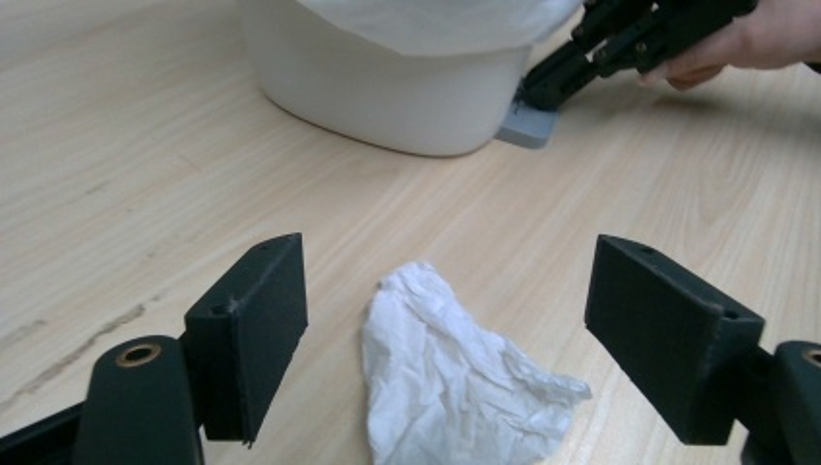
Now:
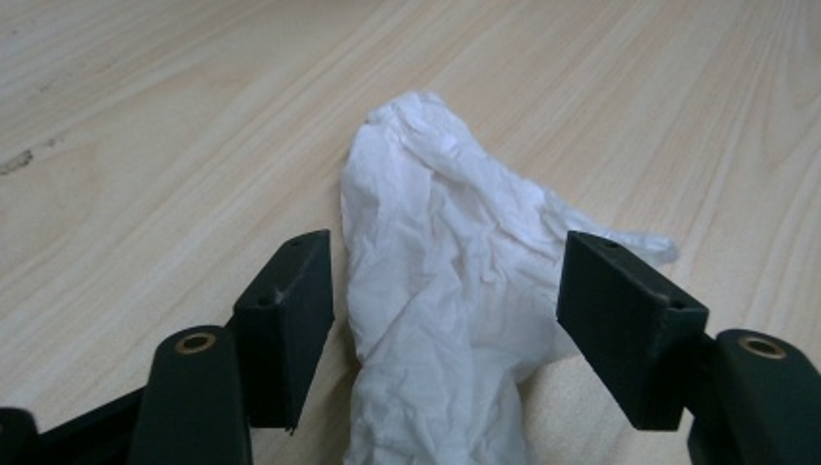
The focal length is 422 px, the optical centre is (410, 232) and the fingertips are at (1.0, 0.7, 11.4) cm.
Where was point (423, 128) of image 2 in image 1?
[420, 292]
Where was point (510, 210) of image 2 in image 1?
[480, 355]
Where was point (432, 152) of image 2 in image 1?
[426, 311]
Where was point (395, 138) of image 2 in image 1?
[400, 297]
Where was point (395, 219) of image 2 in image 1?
[401, 365]
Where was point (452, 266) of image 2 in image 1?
[439, 399]
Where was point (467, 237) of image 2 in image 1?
[450, 378]
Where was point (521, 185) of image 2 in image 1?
[488, 336]
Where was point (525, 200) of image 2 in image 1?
[491, 347]
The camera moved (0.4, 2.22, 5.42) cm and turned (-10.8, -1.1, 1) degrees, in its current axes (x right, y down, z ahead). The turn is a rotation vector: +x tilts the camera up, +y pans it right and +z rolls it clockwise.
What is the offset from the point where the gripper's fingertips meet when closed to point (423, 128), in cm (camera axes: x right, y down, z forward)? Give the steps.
Same point in image 1: (420, 292)
Lens distortion: small
Without the rotation = (420, 292) rotated by (10.8, 1.1, -1) degrees = (428, 212)
Parallax in y = 212 - 128 = 84 px
Pixels from centre = 212 - 232 = -20 px
Depth = (focal length · move down - pixels from centre · move ahead) / parallax = (422 · 2.22 - (-20) · 5.42) / 84 = (936.84 - (-108.4)) / 84 = 1045.24 / 84 = 12.4 cm
Right of the camera = (x - centre x) · depth / focal length = (423 - 410) · 12.4 / 422 = 0.4 cm
Down from the camera = (y - centre y) · depth / focal length = (128 - 232) · 12.4 / 422 = -3.1 cm
From the fingertips = (right, down, depth) - fingertips = (0.4, -3.1, 12.4) - (1.0, 0.7, 11.4) = (-0.6, -3.8, 1.0) cm
Between the fingers? no
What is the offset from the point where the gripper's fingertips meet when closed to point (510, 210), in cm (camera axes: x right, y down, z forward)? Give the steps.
Same point in image 1: (480, 355)
Lens distortion: small
Without the rotation = (480, 355) rotated by (10.8, 1.1, -1) degrees = (487, 271)
Parallax in y = 271 - 210 = 61 px
Pixels from centre = 271 - 232 = 39 px
Depth = (focal length · move down - pixels from centre · move ahead) / parallax = (422 · 2.22 - 39 · 5.42) / 61 = (936.84 - 211.38) / 61 = 725.46 / 61 = 11.9 cm
Right of the camera = (x - centre x) · depth / focal length = (510 - 410) · 11.9 / 422 = 2.8 cm
Down from the camera = (y - centre y) · depth / focal length = (210 - 232) · 11.9 / 422 = -0.6 cm
From the fingertips = (right, down, depth) - fingertips = (2.8, -0.6, 11.9) - (1.0, 0.7, 11.4) = (1.8, -1.3, 0.5) cm
Between the fingers? maybe
